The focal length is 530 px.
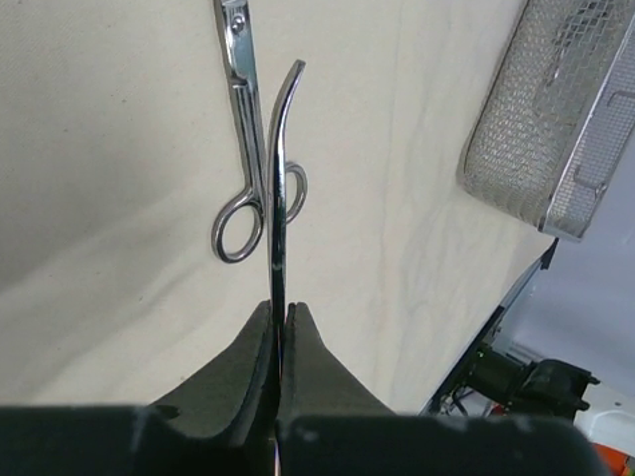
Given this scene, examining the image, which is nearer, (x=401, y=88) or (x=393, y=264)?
(x=401, y=88)

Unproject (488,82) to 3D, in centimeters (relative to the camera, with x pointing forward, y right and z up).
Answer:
(36.1, 11.6, 10.6)

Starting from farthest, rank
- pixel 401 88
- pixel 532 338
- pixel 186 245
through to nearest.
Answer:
pixel 532 338
pixel 401 88
pixel 186 245

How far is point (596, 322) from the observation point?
930 mm

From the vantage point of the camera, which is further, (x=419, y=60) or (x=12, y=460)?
(x=419, y=60)

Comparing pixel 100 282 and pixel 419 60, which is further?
pixel 419 60

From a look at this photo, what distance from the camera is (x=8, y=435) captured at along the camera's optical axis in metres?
0.031

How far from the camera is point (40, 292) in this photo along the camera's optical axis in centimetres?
14.3

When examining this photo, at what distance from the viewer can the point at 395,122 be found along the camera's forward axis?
0.895ft

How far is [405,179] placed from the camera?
0.312m

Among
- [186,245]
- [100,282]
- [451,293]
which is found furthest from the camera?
[451,293]

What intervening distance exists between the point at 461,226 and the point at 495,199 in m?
0.068

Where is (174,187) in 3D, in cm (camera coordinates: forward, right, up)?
(16.9, -4.6, 1.6)

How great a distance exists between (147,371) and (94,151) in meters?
0.088

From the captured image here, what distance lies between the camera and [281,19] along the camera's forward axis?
0.178 metres

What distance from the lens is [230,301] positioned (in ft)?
0.711

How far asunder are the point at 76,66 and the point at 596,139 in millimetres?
634

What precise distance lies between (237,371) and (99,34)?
0.092 meters

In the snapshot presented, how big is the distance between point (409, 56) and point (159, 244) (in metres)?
0.157

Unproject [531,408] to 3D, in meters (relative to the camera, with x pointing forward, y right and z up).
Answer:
(0.648, 0.265, -0.211)

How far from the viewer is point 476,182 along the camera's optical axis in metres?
0.378

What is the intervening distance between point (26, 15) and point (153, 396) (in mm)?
139

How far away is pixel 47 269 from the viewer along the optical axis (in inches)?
5.60
